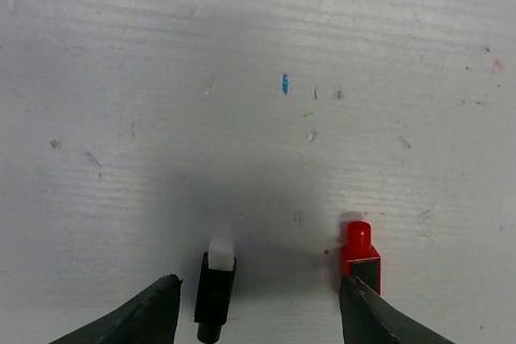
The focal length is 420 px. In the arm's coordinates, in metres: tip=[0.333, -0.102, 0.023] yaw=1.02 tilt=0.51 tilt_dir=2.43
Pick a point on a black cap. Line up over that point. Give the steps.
Black cap: at (214, 299)
Where the gripper would land: (264, 267)
Offset right in the image ≈ -0.019 m
Offset up in the image ≈ -0.007 m
Image right, in the arm's axes = (cos(yaw), sin(yaw)) = (cos(1.02), sin(1.02)) = (0.523, 0.852)
Image up, in the arm's axes = (-sin(yaw), cos(yaw)) = (-0.852, 0.523)
Move = offset right × image right + offset up × image up = -0.019 × (0.523, 0.852) + (-0.007) × (-0.852, 0.523) = (-0.004, -0.020) m
New position = tip + move = (0.333, -0.102) + (-0.004, -0.020) = (0.329, -0.122) m
Distance to move = √((-0.004)² + (-0.020)²) = 0.02040 m
Lined up before moving (within 0.02 m)? 0.02040 ≥ 0.02, so no
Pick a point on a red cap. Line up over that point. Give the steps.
Red cap: at (359, 244)
Where the gripper would land: (264, 267)
Offset right in the image ≈ 0.035 m
Offset up in the image ≈ 0.010 m
Image right, in the arm's axes = (cos(yaw), sin(yaw)) = (cos(1.02), sin(1.02)) = (0.523, 0.852)
Image up, in the arm's axes = (-sin(yaw), cos(yaw)) = (-0.852, 0.523)
Move = offset right × image right + offset up × image up = 0.035 × (0.523, 0.852) + 0.010 × (-0.852, 0.523) = (0.010, 0.035) m
New position = tip + move = (0.333, -0.102) + (0.010, 0.035) = (0.343, -0.067) m
Distance to move = √(0.010² + 0.035²) = 0.036 m
Lined up before moving (within 0.02 m)? 0.036 ≥ 0.02, so no
